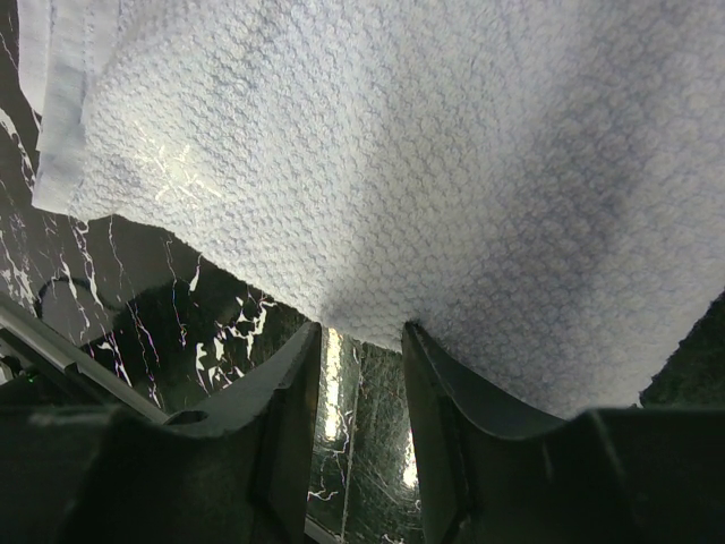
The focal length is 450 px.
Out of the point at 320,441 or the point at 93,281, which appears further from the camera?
the point at 93,281

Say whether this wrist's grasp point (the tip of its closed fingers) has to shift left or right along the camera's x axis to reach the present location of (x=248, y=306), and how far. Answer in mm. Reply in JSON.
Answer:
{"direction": "left", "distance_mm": 52}

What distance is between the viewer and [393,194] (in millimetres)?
122

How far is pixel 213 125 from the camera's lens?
14.3cm

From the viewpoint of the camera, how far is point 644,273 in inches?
3.92

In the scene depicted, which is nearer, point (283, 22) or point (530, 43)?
point (530, 43)

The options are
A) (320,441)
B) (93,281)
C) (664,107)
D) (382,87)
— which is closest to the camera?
(664,107)

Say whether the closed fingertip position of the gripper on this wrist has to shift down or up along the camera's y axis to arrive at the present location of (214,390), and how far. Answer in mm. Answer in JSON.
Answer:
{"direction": "down", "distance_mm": 45}

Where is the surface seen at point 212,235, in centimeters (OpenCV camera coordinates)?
(-5.7, -1.5, 16.3)

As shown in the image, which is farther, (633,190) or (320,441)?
(320,441)

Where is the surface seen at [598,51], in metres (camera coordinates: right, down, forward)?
(0.047, -0.045, 0.089)

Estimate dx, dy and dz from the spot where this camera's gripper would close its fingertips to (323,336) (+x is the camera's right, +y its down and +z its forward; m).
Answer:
(-0.016, 0.005, 0.033)

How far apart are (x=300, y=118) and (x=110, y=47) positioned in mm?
88

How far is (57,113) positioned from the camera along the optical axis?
0.18 m

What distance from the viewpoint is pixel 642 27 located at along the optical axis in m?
0.08

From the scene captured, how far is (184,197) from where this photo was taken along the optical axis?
16.4cm

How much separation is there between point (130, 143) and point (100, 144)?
16mm

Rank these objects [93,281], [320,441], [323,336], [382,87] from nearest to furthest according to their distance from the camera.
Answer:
[382,87], [323,336], [320,441], [93,281]

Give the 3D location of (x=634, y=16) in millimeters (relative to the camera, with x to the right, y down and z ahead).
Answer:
(51, -50, 84)

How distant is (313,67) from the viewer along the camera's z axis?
120mm

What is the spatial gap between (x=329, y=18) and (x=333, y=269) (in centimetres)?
7.0

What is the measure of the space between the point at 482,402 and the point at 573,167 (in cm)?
5.6

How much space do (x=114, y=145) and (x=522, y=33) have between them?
0.15 metres

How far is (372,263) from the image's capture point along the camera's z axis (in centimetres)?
13.3

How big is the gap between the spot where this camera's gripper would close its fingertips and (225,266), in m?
0.06

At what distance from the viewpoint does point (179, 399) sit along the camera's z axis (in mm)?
284

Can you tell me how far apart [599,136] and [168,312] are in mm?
228
